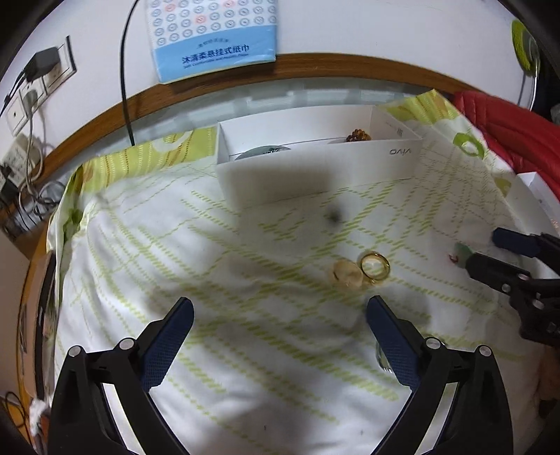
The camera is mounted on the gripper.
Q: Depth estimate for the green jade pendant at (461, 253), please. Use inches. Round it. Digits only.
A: 5
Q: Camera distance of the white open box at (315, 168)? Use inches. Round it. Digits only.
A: 6
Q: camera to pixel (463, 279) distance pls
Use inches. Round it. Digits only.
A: 5
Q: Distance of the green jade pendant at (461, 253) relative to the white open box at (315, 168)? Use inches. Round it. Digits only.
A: 6
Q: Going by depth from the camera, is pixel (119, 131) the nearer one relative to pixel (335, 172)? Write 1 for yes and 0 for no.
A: 0
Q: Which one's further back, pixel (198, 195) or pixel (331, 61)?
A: pixel (331, 61)
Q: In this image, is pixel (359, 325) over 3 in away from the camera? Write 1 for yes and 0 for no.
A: 1
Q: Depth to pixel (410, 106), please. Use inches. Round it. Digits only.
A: 10
